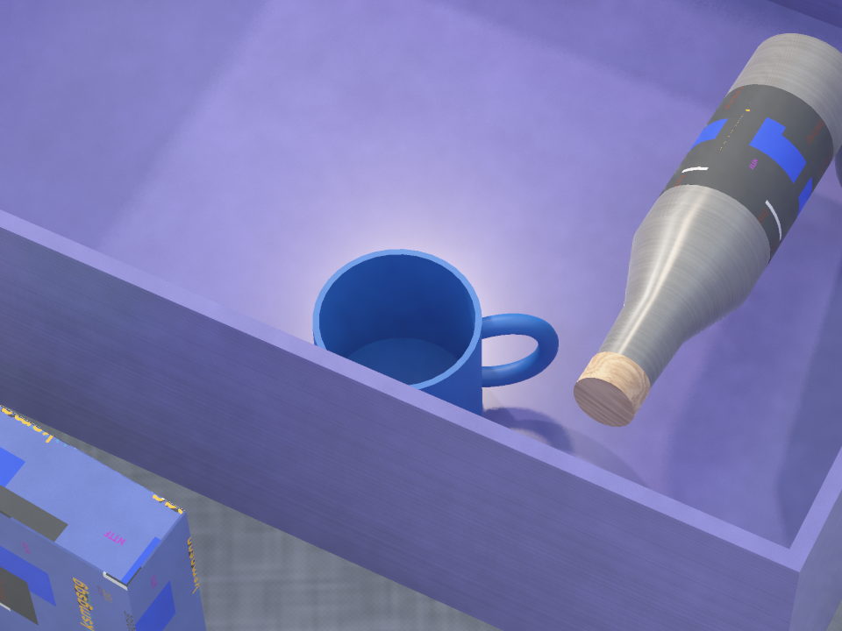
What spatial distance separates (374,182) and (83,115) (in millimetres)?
157

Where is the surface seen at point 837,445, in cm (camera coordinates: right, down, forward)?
(19.9, 6.2, 147.9)

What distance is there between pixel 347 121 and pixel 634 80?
0.15 meters

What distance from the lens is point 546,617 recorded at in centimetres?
139.9

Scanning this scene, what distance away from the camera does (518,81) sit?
1.60 metres

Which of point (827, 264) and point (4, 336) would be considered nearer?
point (4, 336)

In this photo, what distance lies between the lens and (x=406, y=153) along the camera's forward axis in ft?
5.17

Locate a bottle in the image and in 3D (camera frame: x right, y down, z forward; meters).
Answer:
(720,217), at (0.137, -0.045, 1.413)

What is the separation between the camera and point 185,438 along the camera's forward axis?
1433mm

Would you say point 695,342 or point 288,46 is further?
point 288,46

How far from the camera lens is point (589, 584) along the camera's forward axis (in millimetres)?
1352

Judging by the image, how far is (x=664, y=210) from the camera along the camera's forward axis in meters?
1.42

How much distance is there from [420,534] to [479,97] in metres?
0.29

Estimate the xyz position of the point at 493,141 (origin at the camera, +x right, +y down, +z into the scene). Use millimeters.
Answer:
(37, -89, 1579)

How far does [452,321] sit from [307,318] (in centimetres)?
8.3

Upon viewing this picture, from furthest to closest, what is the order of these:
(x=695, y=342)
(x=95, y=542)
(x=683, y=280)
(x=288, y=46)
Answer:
(x=288, y=46) > (x=695, y=342) > (x=683, y=280) > (x=95, y=542)

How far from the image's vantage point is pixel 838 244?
1.54 m

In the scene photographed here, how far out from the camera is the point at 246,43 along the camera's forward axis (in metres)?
1.62
